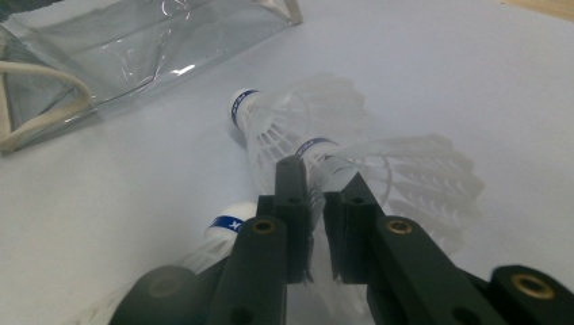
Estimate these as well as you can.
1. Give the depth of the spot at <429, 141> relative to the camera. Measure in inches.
6.2 inches.
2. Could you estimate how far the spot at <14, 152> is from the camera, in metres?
0.200 metres.
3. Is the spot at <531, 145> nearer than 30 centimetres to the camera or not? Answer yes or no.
Yes.
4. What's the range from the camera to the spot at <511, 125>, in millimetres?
162 millimetres.
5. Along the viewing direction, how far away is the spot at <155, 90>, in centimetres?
22.4 centimetres.
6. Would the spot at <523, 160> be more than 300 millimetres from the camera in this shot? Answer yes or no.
No.
